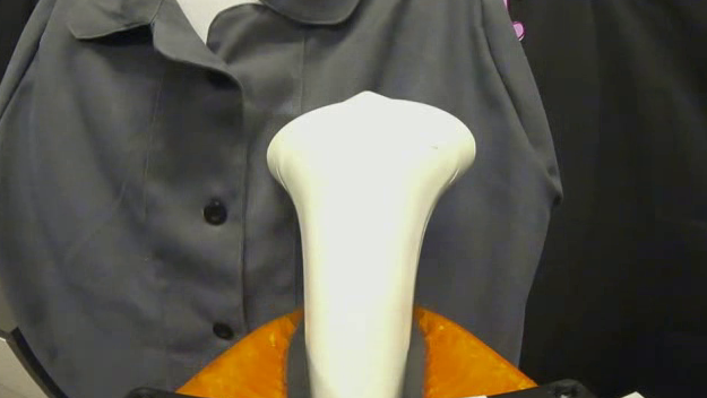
**Question:** From this vantage point, how far off is the grey shirt at pixel (x=155, y=164)?
(A) 0.137 m
(B) 0.356 m
(C) 0.221 m
(D) 0.573 m
**Answer:** (C) 0.221 m

**Question:** Tell me the distance between the camera and the garment steamer at pixel (x=364, y=243).
(A) 0.127 m
(B) 0.190 m
**Answer:** (A) 0.127 m

**Question:** What's the camera's distance to the spot at pixel (x=471, y=297)?
(A) 0.235 m
(B) 0.124 m
**Answer:** (A) 0.235 m

**Question:** Straight-line distance, the spot at pixel (x=44, y=136) to the spot at pixel (x=390, y=368)?
(A) 0.291 m
(B) 0.147 m
**Answer:** (A) 0.291 m

**Question:** Now determine: the spot at pixel (x=534, y=148) or the spot at pixel (x=533, y=27), which is farther from the camera?
(A) the spot at pixel (x=534, y=148)
(B) the spot at pixel (x=533, y=27)
**Answer:** (B) the spot at pixel (x=533, y=27)

**Question:** what depth is the spot at pixel (x=390, y=368) at
(A) 0.225 m
(B) 0.106 m
**Answer:** (B) 0.106 m

